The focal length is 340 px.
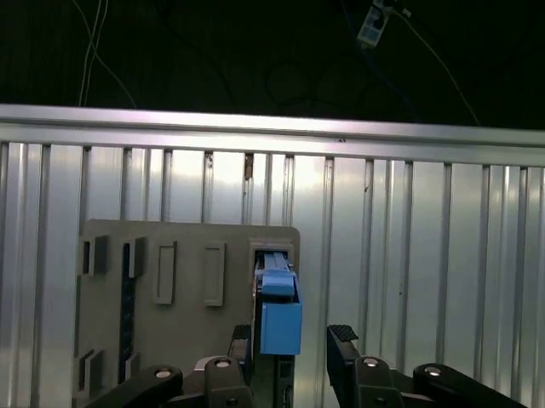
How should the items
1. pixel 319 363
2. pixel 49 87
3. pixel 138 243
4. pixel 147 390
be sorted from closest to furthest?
pixel 147 390 → pixel 138 243 → pixel 319 363 → pixel 49 87

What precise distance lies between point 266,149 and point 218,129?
0.170 feet

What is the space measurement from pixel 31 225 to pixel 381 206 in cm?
34.6

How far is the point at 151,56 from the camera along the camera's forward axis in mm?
1155

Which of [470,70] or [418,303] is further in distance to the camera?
[470,70]

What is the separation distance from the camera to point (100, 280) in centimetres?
32.1

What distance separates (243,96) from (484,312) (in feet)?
3.282

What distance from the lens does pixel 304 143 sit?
1.101 ft

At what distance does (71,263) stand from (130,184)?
0.097m

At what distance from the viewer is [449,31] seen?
1.171 metres

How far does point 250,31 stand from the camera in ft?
3.791

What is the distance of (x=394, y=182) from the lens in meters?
0.337

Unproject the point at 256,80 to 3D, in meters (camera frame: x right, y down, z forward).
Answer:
(-0.047, -0.438, 1.156)

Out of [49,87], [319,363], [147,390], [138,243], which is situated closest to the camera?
[147,390]

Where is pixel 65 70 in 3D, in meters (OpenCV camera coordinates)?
(-0.706, -0.477, 1.154)

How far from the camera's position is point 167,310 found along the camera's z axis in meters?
0.321

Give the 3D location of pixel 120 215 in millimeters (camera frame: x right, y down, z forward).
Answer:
(-147, 7, 331)

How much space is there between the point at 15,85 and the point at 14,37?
16.6 centimetres

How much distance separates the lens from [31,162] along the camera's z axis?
1.077 ft

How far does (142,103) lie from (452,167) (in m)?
1.072

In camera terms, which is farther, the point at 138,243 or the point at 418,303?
the point at 418,303

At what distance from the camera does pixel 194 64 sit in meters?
1.155

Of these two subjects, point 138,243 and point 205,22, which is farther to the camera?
point 205,22
